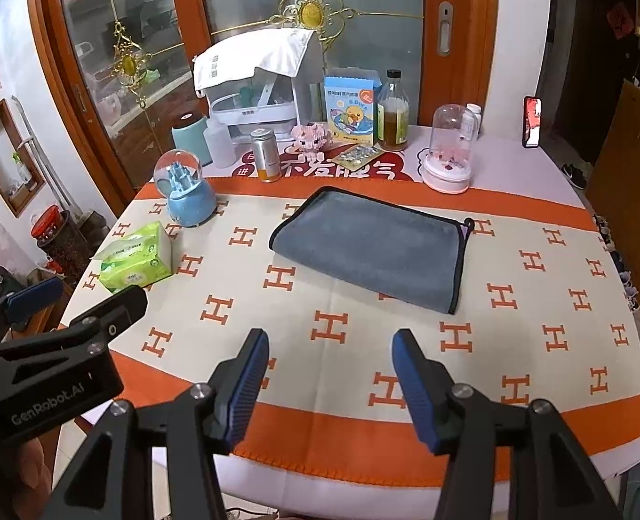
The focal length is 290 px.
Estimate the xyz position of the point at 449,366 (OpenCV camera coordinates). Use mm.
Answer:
(167, 138, 329)

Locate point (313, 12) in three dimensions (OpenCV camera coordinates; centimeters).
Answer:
(-2.5, -65.1, 55.1)

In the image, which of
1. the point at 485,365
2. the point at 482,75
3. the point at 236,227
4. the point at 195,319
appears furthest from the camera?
the point at 482,75

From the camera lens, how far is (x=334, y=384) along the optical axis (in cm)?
33.4

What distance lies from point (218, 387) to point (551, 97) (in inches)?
137.81

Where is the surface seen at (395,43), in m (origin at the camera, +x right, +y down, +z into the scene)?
(0.200, -0.592, 0.604)

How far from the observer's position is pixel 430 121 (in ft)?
2.454

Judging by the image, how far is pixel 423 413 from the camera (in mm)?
79

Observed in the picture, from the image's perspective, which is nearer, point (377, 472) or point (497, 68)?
point (377, 472)

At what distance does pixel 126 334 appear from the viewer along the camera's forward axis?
398 mm

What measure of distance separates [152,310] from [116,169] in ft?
3.652

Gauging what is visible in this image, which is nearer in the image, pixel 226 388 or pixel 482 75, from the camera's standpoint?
pixel 226 388

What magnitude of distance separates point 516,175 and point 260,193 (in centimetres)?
60.9

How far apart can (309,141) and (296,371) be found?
0.486m

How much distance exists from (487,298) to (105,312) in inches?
17.75

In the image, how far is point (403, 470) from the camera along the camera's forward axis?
255 millimetres

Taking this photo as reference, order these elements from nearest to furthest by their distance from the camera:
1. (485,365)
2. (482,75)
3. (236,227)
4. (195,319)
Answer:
(485,365) < (195,319) < (236,227) < (482,75)

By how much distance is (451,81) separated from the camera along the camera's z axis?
630 millimetres

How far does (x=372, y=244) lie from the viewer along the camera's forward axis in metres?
0.458

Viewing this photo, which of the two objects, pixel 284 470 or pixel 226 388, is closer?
pixel 226 388

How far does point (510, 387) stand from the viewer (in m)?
0.293

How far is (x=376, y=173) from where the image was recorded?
59.7 centimetres

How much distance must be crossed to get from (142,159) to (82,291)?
87.3cm
